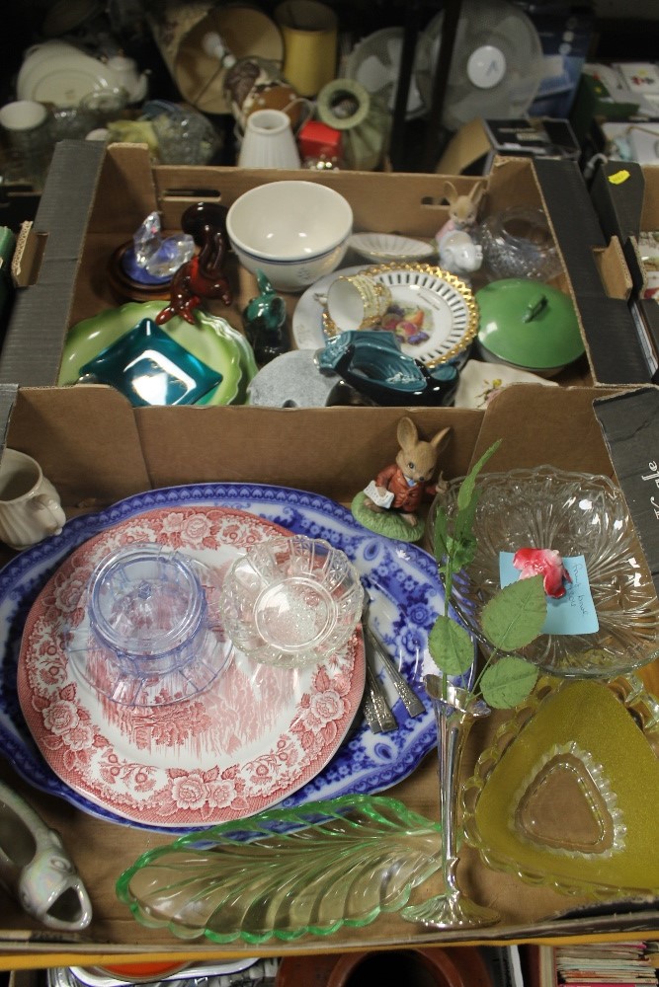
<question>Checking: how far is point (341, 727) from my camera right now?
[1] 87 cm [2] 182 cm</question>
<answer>1</answer>
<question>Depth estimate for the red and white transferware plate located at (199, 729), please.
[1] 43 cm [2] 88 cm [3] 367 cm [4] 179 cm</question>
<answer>2</answer>
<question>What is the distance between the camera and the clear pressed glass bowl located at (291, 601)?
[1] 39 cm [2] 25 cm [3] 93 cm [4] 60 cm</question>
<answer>3</answer>
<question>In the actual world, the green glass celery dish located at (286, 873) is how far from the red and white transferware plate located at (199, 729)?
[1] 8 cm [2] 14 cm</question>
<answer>2</answer>
